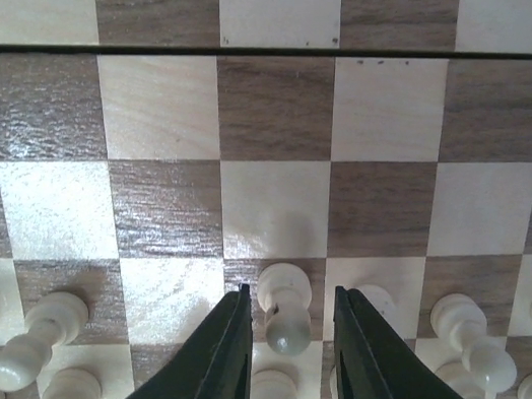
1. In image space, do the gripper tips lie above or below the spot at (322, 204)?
Below
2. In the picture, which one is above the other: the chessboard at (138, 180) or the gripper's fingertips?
The chessboard at (138, 180)
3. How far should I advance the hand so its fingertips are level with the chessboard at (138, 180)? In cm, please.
~2.6 cm
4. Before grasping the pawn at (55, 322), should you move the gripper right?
No
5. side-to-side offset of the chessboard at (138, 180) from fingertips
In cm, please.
Left: 4.3 cm
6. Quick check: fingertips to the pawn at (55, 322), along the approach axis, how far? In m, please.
~0.007 m
